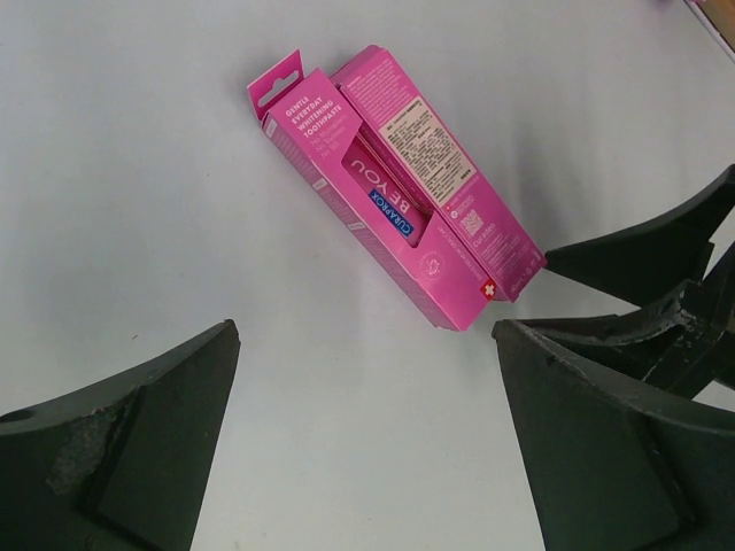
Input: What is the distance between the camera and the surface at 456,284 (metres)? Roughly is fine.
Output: It's about 0.25 metres away.
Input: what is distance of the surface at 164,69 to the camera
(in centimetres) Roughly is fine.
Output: That's 23 centimetres.
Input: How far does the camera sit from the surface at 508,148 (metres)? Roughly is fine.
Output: Maybe 0.31 metres.
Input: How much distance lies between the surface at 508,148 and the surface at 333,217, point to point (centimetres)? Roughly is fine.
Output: Around 14 centimetres, point to point.
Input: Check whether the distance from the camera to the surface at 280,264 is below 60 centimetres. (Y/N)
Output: Y
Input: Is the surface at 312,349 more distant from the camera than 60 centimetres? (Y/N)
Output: N
